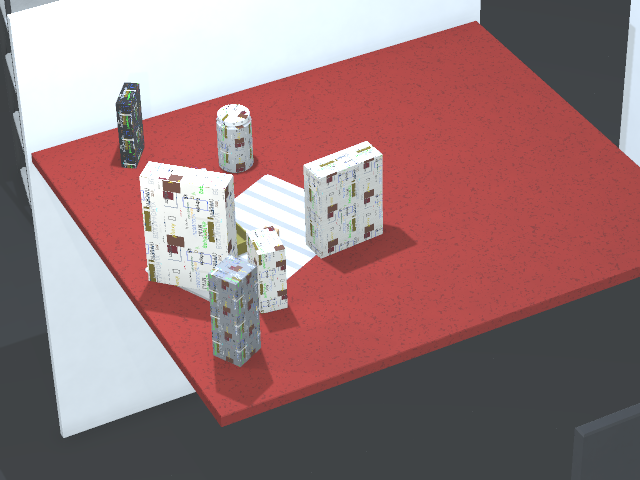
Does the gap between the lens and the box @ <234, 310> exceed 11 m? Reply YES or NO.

NO

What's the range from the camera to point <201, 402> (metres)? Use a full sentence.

Point <201, 402> appears at a camera distance of 5.69 m.

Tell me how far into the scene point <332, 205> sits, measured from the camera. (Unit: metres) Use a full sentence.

Point <332, 205> appears at a camera distance of 4.60 m.

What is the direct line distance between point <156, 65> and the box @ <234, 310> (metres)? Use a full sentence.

The straight-line distance between point <156, 65> and the box @ <234, 310> is 0.97 m.

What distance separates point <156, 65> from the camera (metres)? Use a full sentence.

The camera is separated from point <156, 65> by 5.06 m.

